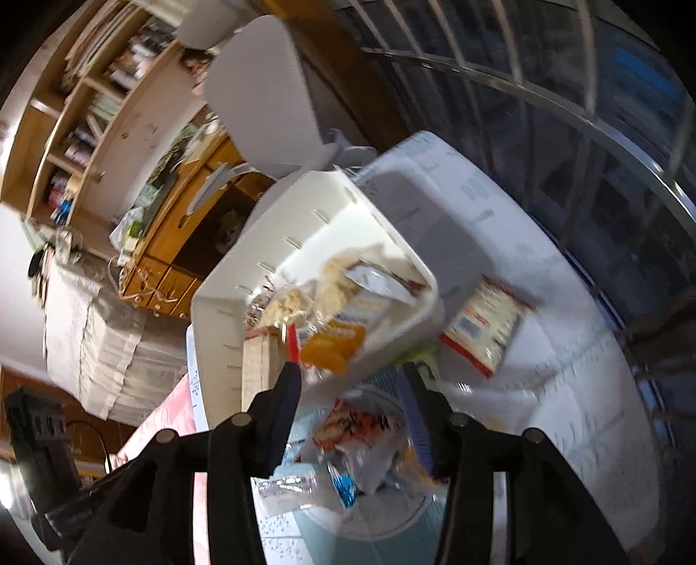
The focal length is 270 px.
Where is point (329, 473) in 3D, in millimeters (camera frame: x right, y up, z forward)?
(-20, -189, 243)

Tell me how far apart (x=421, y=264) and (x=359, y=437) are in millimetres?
154

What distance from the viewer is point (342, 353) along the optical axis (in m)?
0.206

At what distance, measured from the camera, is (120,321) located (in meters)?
1.024

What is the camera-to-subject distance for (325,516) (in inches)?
9.84

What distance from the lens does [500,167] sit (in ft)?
1.498

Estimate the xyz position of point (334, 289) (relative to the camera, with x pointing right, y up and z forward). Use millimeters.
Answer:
(-16, 10, 296)

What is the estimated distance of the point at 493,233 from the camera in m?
0.259

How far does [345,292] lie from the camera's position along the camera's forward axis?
0.925ft

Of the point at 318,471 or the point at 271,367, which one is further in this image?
the point at 271,367

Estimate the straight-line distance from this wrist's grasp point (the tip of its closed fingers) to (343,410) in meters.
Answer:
0.131

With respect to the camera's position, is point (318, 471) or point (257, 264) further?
point (257, 264)

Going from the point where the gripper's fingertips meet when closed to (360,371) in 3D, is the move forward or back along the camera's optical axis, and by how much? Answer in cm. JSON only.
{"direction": "forward", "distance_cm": 11.6}

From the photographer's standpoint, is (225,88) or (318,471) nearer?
(318,471)

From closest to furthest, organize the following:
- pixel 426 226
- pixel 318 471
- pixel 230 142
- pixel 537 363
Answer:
pixel 537 363
pixel 318 471
pixel 426 226
pixel 230 142

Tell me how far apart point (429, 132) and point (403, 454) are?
0.435 m

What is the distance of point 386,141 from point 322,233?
559 millimetres

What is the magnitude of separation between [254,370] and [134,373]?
1602mm

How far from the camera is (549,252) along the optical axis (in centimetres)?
21.9

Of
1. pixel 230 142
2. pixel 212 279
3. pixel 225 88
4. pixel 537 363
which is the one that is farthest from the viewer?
pixel 230 142

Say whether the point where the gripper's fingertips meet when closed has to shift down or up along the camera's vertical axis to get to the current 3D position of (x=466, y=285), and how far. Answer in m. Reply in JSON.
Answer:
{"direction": "up", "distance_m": 0.050}

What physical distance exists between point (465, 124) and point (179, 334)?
164.5cm

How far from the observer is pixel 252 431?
7.0 cm

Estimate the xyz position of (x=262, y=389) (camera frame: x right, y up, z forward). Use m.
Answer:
(-0.104, -0.110, 0.297)

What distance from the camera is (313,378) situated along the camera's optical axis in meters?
0.217

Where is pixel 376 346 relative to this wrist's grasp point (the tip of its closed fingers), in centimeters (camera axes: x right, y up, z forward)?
(2.1, -0.1, 7.6)

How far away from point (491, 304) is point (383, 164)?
27.6 cm
